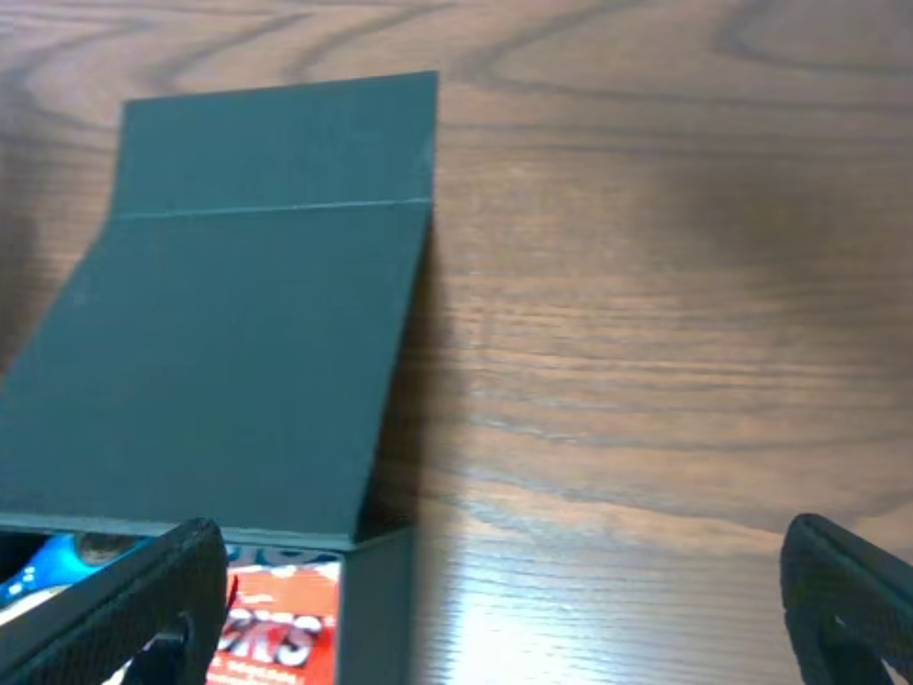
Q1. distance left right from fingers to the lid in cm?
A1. 13.7cm to the left

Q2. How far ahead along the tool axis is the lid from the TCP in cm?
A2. 16.1cm

